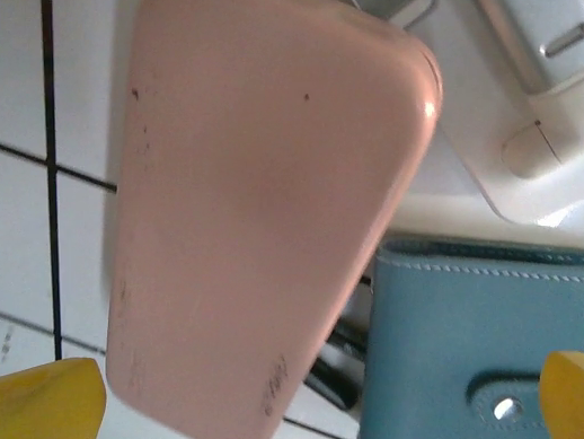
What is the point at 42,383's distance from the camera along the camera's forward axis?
8.1 centimetres

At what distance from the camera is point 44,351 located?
0.23 metres

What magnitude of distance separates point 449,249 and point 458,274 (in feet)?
0.04

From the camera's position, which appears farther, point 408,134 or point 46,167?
point 46,167

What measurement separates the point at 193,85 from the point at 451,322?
106 millimetres

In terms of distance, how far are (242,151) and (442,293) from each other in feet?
0.26

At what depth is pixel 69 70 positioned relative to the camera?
0.485 feet

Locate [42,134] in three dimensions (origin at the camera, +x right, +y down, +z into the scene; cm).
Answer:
(-9.0, -3.1, 16.3)

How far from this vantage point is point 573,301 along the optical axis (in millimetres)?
135

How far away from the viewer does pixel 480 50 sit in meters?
0.10

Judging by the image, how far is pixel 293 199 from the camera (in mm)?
106

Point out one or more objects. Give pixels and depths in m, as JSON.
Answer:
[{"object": "unpacked pink case", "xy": [265, 199], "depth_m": 0.108}]

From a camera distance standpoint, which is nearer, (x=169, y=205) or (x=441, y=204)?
(x=169, y=205)

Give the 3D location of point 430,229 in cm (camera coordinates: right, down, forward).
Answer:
(4.6, 0.3, 14.8)

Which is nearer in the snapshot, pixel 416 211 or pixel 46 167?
pixel 416 211

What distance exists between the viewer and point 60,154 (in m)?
0.17

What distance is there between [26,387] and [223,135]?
62 mm

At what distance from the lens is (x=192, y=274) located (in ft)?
0.42
